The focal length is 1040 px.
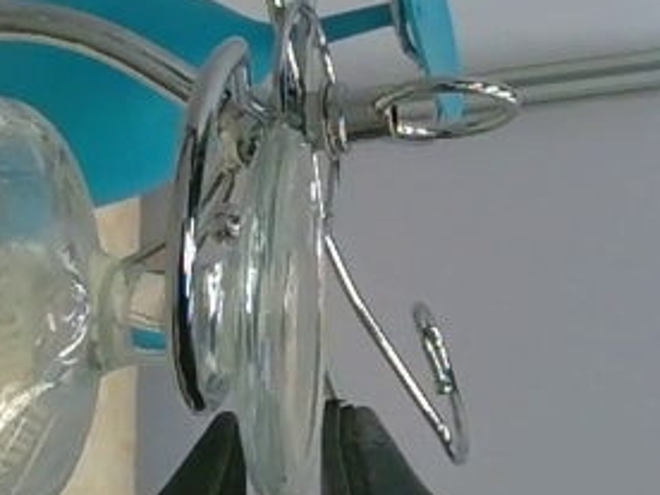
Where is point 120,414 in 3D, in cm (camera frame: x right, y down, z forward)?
(-18.0, 14.4, 87.4)

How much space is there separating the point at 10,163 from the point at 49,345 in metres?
0.027

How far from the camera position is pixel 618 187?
93.1cm

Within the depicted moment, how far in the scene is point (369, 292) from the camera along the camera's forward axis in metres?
0.957

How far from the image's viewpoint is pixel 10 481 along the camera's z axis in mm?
149

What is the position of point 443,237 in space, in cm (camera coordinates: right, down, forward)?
(10.3, -0.8, 95.7)

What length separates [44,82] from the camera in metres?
0.332

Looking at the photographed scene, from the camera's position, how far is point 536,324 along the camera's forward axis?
91.3cm

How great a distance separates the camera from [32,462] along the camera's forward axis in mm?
151

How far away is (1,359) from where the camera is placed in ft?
0.474

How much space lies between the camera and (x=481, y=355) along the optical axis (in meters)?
0.916

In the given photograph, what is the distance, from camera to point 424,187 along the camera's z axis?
97.5 cm

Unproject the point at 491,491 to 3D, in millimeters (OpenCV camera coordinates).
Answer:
(137, 209, 879)
